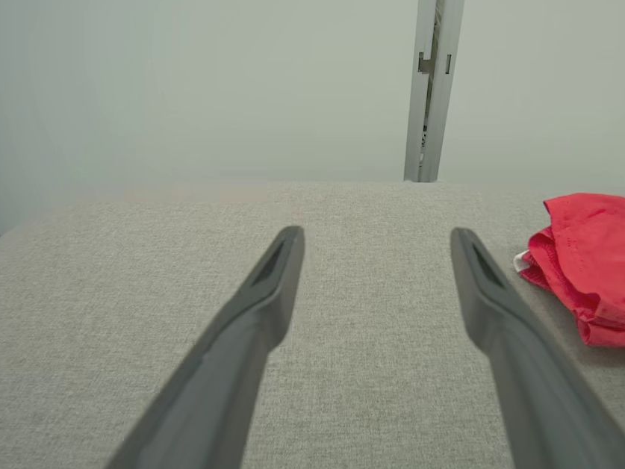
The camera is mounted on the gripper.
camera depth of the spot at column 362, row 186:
46.7 centimeters
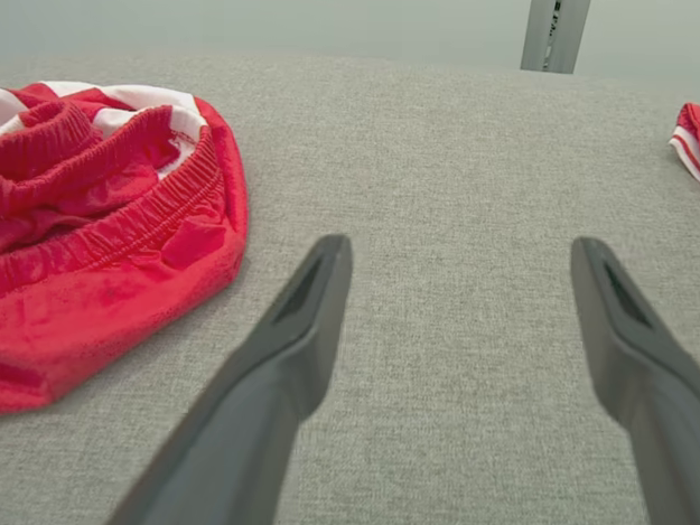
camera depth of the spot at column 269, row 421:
7.5 centimeters
